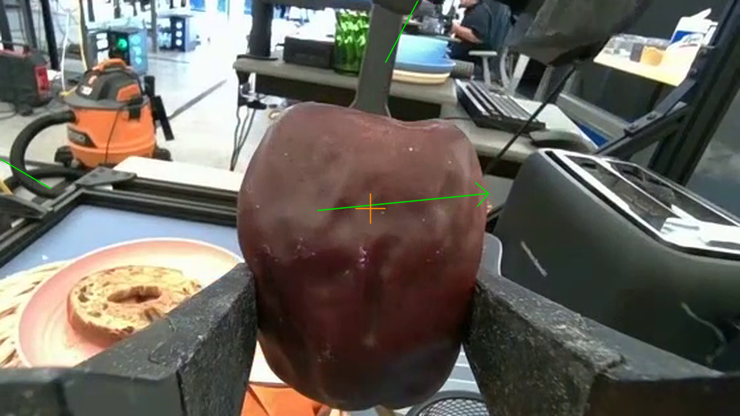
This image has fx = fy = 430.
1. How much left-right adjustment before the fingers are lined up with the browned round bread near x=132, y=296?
About 0.18m to the left.
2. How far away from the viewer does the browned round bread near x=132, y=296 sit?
It's about 0.38m away.
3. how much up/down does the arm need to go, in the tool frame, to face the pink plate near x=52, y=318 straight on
Move 0.15m down.
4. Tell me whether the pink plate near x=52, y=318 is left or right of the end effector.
Looks like left.
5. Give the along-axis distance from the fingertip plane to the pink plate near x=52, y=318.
About 0.20m, forward only.
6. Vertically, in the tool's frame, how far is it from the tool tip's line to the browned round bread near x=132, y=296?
Looks like 0.15m down.
